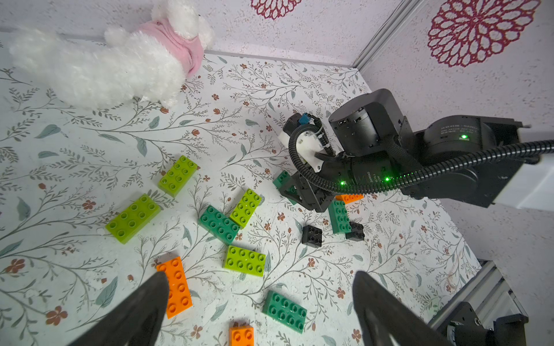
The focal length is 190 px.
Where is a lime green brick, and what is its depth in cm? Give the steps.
Pixel: (177, 176)
Opposite edges: (165, 191), (190, 160)
Apparent size = sqrt((190 - 165)^2 + (191 - 160)^2) = 40 px
Physical size ≈ 6.4 cm
Depth = focal length * physical size / apparent size = 190 * 6.4 / 40 = 30.4 cm
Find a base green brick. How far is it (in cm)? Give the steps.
Pixel: (141, 212)
Opposite edges: (125, 209), (142, 227)
Apparent size = sqrt((142 - 125)^2 + (227 - 209)^2) = 25 px
Physical size ≈ 3.5 cm
Depth = focal length * physical size / apparent size = 190 * 3.5 / 25 = 26.6 cm
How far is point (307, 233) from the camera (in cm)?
37.0
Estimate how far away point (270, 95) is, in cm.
52.4
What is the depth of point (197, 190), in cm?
34.8
